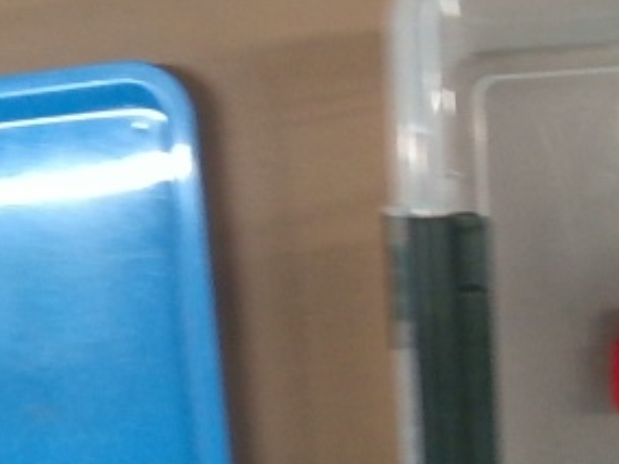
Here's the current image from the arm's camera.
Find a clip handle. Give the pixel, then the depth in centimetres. column 439, row 438, 33 cm
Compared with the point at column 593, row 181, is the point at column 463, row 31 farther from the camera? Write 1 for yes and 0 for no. 0
